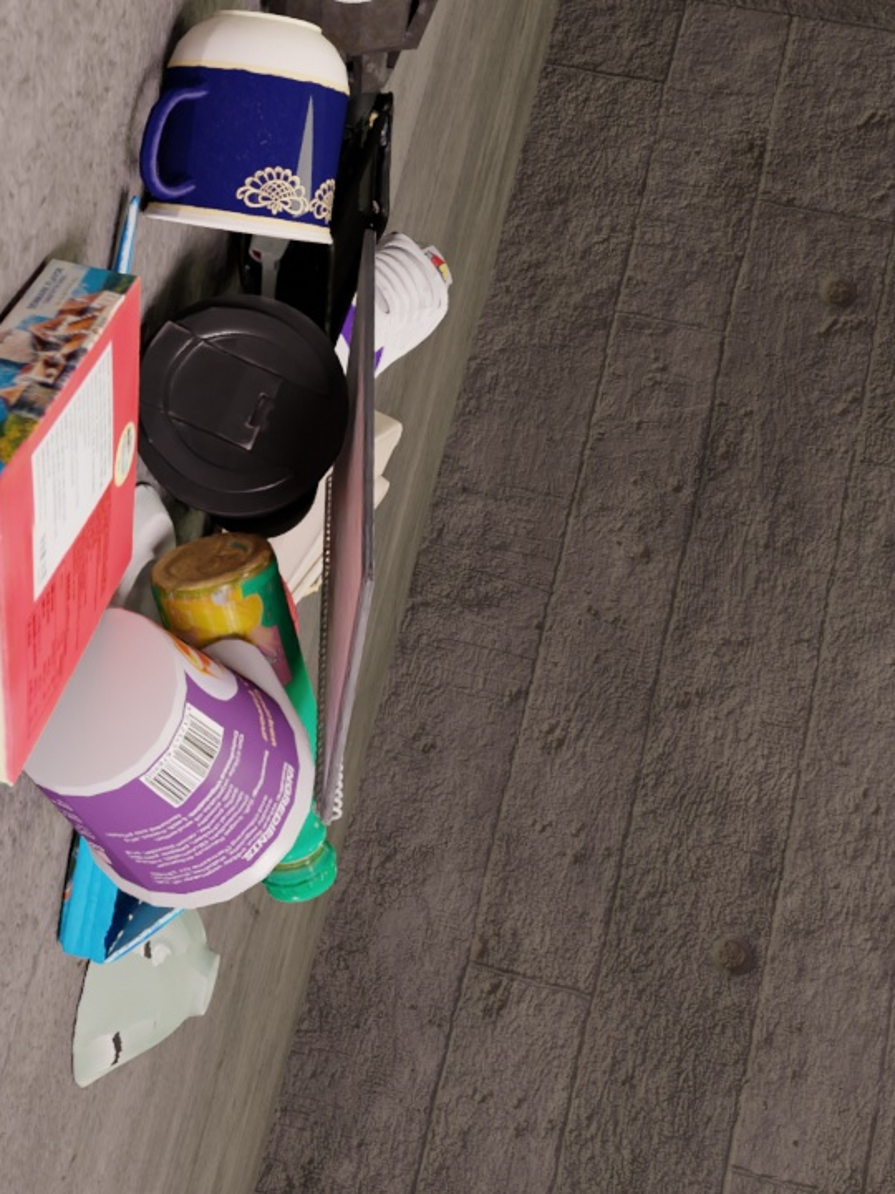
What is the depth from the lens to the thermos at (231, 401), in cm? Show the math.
Edge pixels: (243, 296), (243, 529)
True span across the line of sight ≈ 12.5 cm
Span in pixels = 529 - 296 = 233 px
Focal length ≈ 1520 px
Depth = focal length × true span / span in pixels = 1520 × 12.5 / 233 = 81.5 cm
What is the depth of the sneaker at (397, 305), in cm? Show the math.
Edge pixels: (435, 247), (376, 372)
True span across the line of sight ≈ 9.3 cm
Span in pixels = √((435 - 376)² + (372 - 247)²) = 138 px
Depth = focal length × true span / span in pixels = 1520 × 9.3 / 138 = 102.4 cm
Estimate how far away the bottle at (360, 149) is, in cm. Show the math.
Edge pixels: (369, 76), (361, 245)
True span across the line of sight ≈ 11.1 cm
Span in pixels = √((369 - 361)² + (245 - 76)²) = 169 px
Depth = focal length × true span / span in pixels = 1520 × 11.1 / 169 = 99.8 cm
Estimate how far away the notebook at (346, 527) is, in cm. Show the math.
Edge pixels: (365, 230), (335, 825)
True span across the line of sight ≈ 29.4 cm
Span in pixels = √((365 - 335)² + (825 - 230)²) = 596 px
Depth = focal length × true span / span in pixels = 1520 × 29.4 / 596 = 75.0 cm
